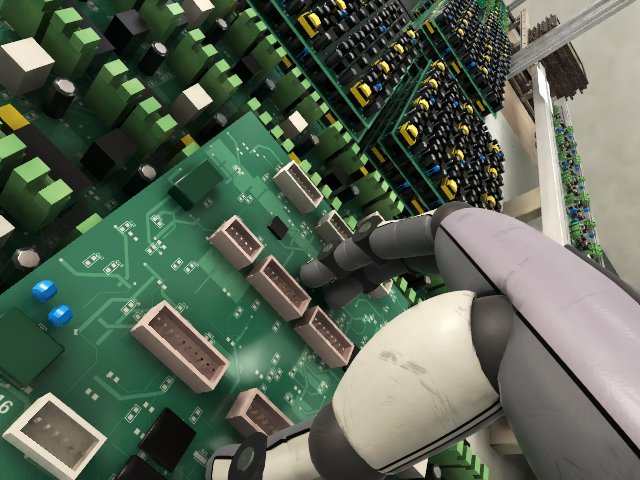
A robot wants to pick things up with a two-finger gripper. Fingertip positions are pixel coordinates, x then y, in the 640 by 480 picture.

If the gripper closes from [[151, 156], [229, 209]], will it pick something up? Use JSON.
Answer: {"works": false, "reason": "blocked"}

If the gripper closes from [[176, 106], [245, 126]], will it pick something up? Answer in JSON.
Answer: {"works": false, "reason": "misses"}

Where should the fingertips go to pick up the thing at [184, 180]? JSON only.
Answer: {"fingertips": [[114, 193], [251, 183]]}

